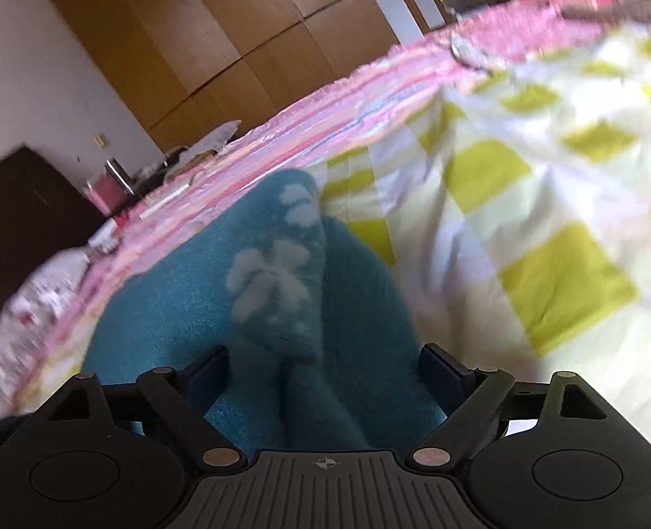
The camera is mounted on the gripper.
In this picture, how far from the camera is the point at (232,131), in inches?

57.7 inches.

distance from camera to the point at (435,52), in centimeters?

66.3 centimeters.

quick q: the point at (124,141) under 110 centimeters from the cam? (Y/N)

N.

